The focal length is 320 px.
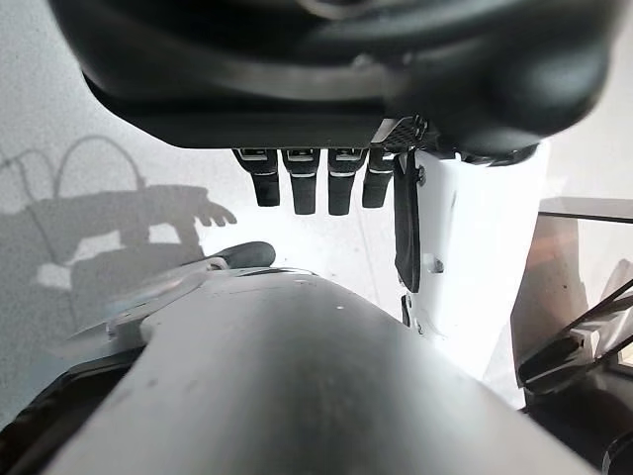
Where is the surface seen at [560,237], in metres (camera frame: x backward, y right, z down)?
(-0.783, 0.571, 0.014)

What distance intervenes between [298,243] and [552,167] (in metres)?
0.732

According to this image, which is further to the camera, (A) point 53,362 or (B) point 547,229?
(B) point 547,229

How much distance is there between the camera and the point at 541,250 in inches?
29.73

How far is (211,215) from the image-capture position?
53.8cm

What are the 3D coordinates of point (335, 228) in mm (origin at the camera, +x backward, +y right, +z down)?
(-614, 20, -8)

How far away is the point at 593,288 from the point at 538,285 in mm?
221

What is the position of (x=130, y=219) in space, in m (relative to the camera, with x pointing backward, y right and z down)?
(-0.491, -0.298, -0.020)

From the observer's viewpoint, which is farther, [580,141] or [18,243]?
[580,141]

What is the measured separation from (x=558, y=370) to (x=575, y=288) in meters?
0.229

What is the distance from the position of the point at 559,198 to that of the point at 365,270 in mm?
606

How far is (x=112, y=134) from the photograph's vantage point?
18.84 inches

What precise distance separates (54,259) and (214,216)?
0.736 ft

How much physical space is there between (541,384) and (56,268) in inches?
37.23

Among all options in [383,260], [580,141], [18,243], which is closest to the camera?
[18,243]

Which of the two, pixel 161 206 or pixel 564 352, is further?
pixel 564 352

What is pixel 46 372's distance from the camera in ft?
1.468

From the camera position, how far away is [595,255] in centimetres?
84.5

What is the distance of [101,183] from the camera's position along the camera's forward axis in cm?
47.5

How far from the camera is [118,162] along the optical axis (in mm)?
483

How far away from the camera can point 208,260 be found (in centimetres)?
53.5

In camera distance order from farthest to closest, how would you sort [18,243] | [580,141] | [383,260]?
[580,141] > [383,260] > [18,243]

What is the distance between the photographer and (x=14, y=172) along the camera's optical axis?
0.437 metres
